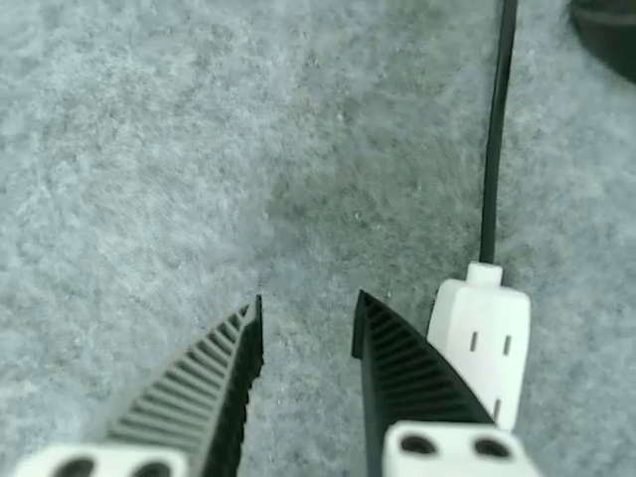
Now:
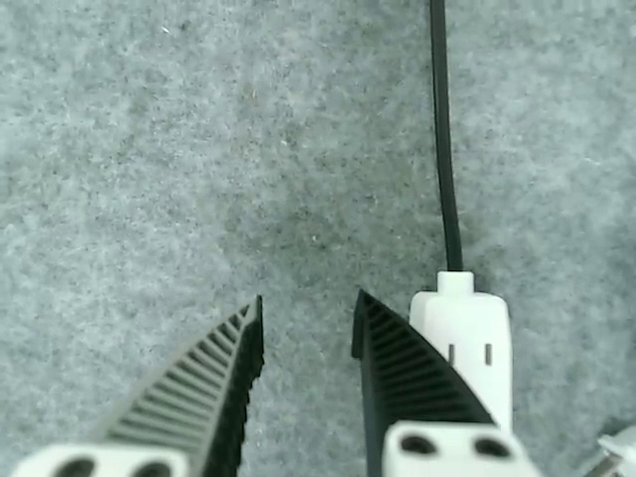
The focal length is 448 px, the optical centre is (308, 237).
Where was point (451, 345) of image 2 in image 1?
[475, 333]
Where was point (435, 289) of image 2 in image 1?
[464, 278]
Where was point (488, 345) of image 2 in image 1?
[508, 336]
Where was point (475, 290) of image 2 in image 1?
[501, 284]
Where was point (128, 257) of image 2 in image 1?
[175, 209]
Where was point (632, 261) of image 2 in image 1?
out of view
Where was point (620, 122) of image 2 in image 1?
out of view
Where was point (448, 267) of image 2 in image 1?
[480, 258]
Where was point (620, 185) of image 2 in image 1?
out of view
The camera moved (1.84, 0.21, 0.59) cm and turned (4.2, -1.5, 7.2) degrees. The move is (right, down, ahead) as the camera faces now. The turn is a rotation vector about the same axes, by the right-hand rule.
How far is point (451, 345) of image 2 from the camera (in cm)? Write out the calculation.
Same point in image 1: (475, 333)
Lens distortion: small
Corrected for the turn = (475, 333) rotated by (-4.2, 1.5, -7.2) degrees = (505, 346)
Disparity in x = 505 - 451 = 54 px
Pixels from centre = 505 - 308 = 197 px
Depth = (focal length * move right - pixels from centre * move ahead) / disparity = (448 * 1.84 - 197 * 0.59) / 54 = (824.32 - 116.23) / 54 = 708.09 / 54 = 13.1 cm
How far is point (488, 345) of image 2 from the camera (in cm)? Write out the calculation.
Same point in image 1: (508, 336)
Lens distortion: small
Corrected for the turn = (508, 336) rotated by (-4.2, 1.5, -7.2) degrees = (539, 345)
Disparity in x = 539 - 488 = 51 px
Pixels from centre = 539 - 308 = 231 px
Depth = (focal length * move right - pixels from centre * move ahead) / disparity = (448 * 1.84 - 231 * 0.59) / 51 = (824.32 - 136.29) / 51 = 688.03 / 51 = 13.5 cm
